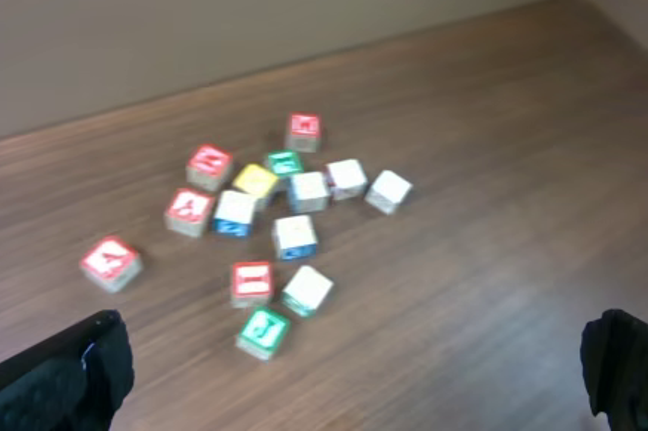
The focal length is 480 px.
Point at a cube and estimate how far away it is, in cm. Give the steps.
Location: (111, 265)
Opposite edges: (94, 247), (128, 280)
Span in pixels = √((128 − 94)² + (280 − 247)²) = 47 px
Actual span ≈ 3.9 cm
Depth = focal length × actual span / span in pixels = 480 × 3.9 / 47 = 39.8 cm
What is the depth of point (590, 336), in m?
0.10
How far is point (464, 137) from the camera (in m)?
0.61
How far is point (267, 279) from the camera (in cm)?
41.4
